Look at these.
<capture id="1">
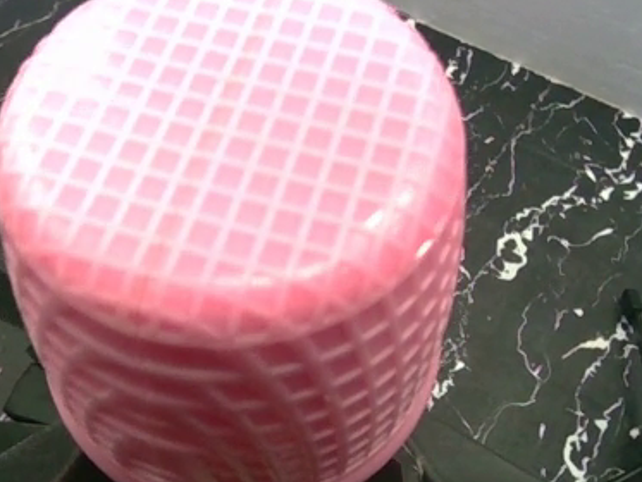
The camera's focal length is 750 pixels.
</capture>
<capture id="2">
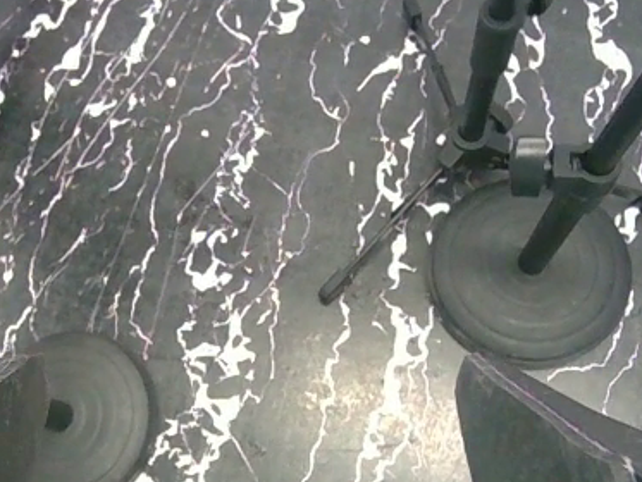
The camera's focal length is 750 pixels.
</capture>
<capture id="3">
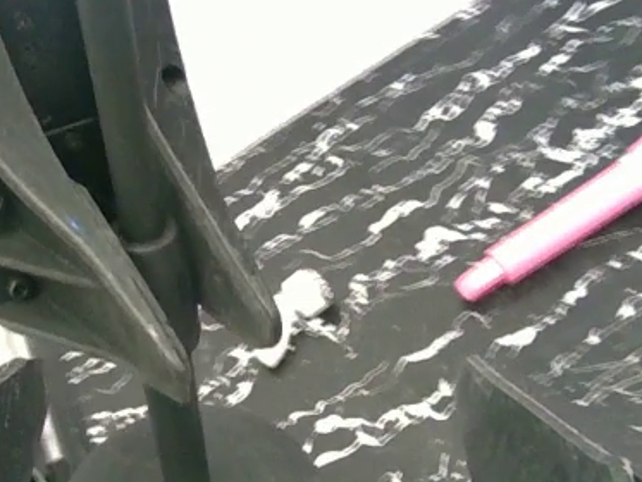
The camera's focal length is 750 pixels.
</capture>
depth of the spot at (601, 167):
0.675 metres
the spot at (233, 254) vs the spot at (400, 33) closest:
The spot at (233, 254)
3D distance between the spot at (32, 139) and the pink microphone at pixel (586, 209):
0.516 metres
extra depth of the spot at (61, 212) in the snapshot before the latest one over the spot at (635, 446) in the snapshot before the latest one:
0.398 metres
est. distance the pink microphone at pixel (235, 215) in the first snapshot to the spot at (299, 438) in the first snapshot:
0.022 metres
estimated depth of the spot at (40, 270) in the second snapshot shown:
0.482 metres
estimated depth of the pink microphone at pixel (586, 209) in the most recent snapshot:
0.616 metres
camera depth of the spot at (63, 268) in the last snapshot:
0.202 metres
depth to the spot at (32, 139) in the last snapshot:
0.185 metres
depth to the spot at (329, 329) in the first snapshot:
0.057 metres
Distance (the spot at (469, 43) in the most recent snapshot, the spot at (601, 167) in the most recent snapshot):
0.238 metres
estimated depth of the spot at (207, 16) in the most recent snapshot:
0.786 metres
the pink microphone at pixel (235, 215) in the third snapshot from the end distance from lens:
0.057 metres
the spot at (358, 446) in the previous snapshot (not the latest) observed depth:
0.430 metres
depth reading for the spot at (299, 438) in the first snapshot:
0.065 metres
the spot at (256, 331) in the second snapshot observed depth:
0.457 metres
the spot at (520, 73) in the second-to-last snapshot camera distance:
0.501 metres
